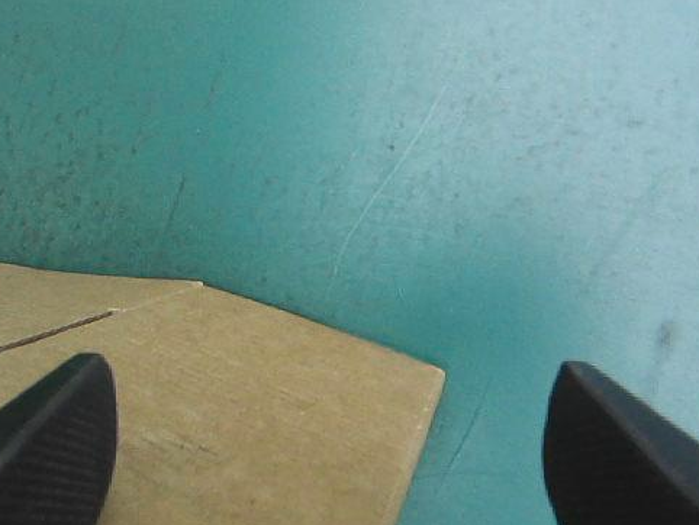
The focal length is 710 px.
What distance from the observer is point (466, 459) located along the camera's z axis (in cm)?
27.7

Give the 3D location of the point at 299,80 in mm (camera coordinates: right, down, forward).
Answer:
(-20, -73, 283)

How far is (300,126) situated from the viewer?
0.930ft

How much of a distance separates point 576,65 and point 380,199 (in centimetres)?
8.6

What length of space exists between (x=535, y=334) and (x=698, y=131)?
0.09 m

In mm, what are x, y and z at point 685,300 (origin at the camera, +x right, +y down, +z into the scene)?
(117, 13, 259)

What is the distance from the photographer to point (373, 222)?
0.917 ft

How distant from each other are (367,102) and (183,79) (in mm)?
79

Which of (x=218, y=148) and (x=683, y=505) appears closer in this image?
(x=683, y=505)

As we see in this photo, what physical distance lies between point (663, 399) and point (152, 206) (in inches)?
8.23

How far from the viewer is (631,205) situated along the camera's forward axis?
0.855 ft

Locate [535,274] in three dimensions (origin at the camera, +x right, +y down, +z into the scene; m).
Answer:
(0.069, 0.004, 0.268)

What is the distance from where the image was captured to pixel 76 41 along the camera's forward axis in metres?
0.30

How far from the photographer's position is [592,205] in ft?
0.86

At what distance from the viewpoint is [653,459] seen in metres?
0.09

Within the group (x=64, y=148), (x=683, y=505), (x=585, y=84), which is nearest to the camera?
(x=683, y=505)

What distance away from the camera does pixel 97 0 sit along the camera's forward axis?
29.8 centimetres

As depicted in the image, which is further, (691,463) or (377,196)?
(377,196)

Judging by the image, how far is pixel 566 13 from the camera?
0.26m

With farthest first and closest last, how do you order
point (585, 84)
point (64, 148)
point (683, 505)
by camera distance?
point (64, 148), point (585, 84), point (683, 505)

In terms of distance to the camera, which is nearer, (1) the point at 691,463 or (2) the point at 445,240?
(1) the point at 691,463

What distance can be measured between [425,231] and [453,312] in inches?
1.28

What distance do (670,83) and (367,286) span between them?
0.13 metres
